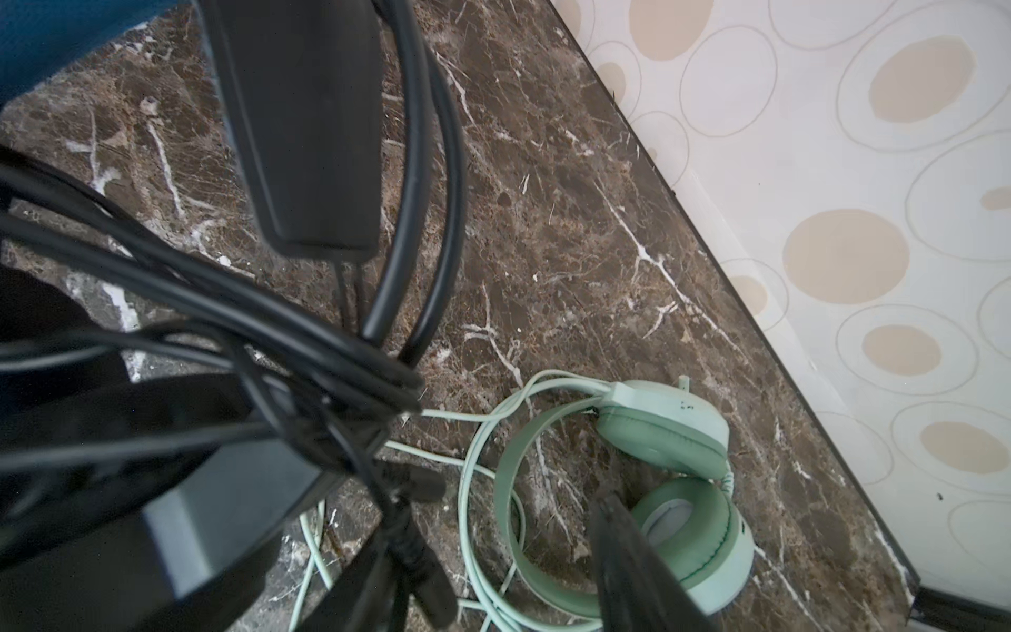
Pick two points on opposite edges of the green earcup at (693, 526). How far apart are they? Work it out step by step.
Physical span ≈ 7.4 cm
Edges: (663, 484), (720, 564)
Span in pixels = sqrt((720 - 663)^2 + (564 - 484)^2) = 98 px
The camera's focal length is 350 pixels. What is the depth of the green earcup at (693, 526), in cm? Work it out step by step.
Distance from the camera = focal length * physical span / span in pixels = 350 * 7.4 / 98 = 26.4 cm
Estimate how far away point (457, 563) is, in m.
0.275
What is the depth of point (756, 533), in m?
0.370
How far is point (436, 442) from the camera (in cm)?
29.2
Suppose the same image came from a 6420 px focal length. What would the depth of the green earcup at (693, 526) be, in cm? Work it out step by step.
Distance from the camera = focal length * physical span / span in pixels = 6420 * 7.4 / 98 = 484.8 cm
